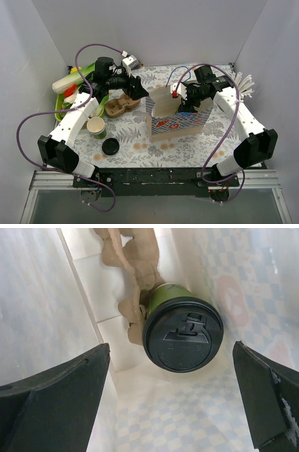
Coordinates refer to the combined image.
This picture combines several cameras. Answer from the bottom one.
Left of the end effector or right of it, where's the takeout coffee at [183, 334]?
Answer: The takeout coffee at [183, 334]? right.
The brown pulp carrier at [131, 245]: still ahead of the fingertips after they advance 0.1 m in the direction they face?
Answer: Yes
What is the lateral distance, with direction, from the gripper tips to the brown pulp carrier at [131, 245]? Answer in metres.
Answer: 0.055 m to the left or so.
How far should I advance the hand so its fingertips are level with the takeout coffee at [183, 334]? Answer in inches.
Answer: Close to 2.1 in.
